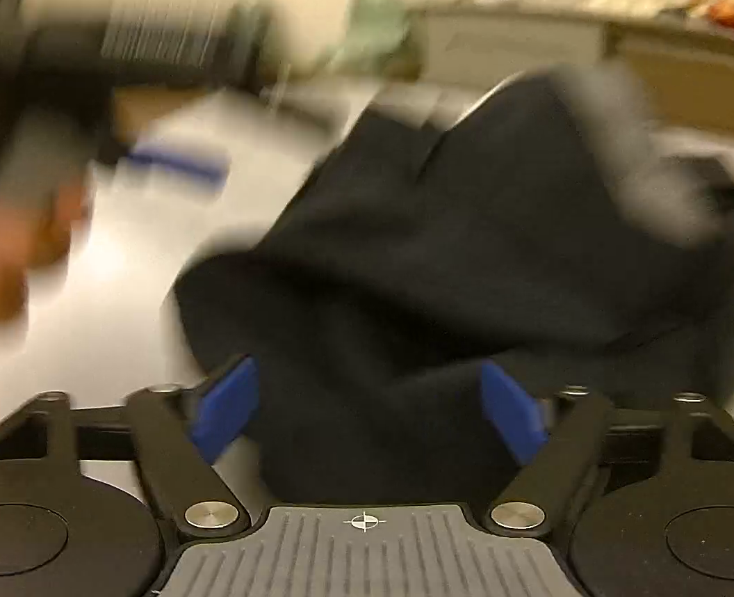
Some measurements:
Say how far the spot at x=678, y=5 is from the spot at x=658, y=93. I need it in centimetres. Round it. Number only.
35

What's the camera depth reading for the spot at x=379, y=24? I need it in centimetres. Round it. Number only.
180

Estimate the true distance between the spot at x=216, y=128 and the spot at x=86, y=330. I need it in centimetres. Round it. Number only.
37

What's the depth to the spot at x=216, y=128? I need it in centimetres. Round it. Number only.
60

how far away is the spot at x=108, y=329 from the spot at x=379, y=24
I need it in centimetres. Round it. Number only.
185

What's the depth to the spot at x=86, y=330? I need it in centimetres. Round it. Number only.
31

Please tell me whether the spot at x=678, y=5 or the spot at x=108, y=329 is farther from the camera.
spot at x=678, y=5

